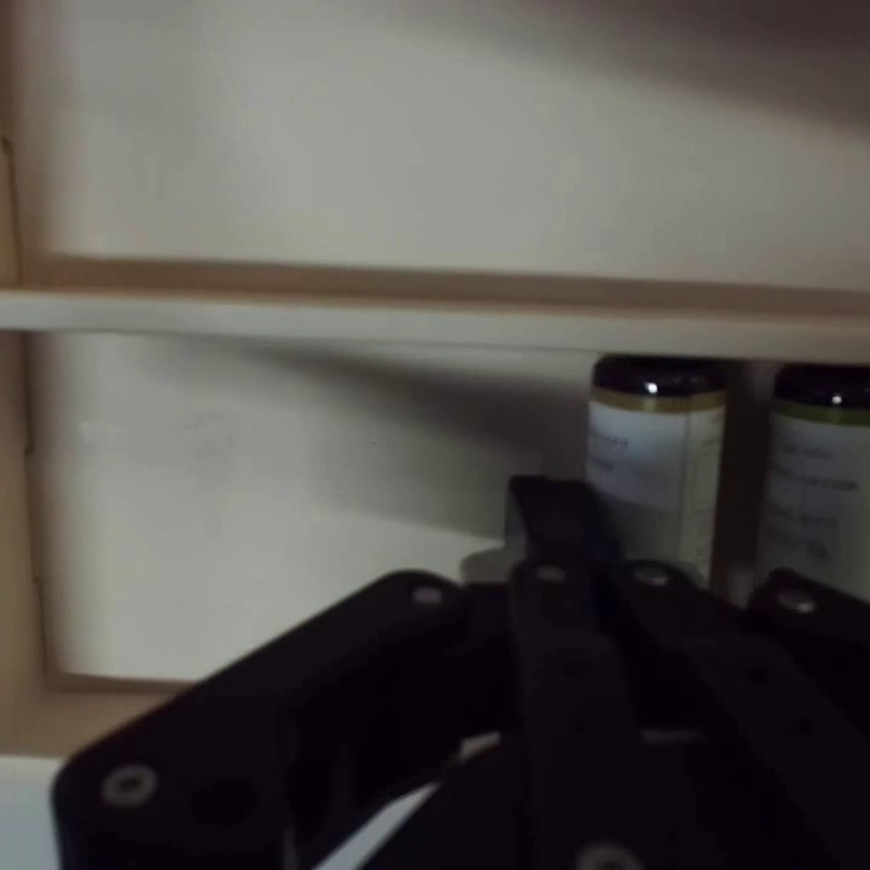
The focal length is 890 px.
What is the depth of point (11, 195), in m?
0.169
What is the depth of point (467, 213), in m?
0.169
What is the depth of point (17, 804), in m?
0.207
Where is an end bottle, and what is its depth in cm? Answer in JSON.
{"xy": [657, 452], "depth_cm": 15.5}
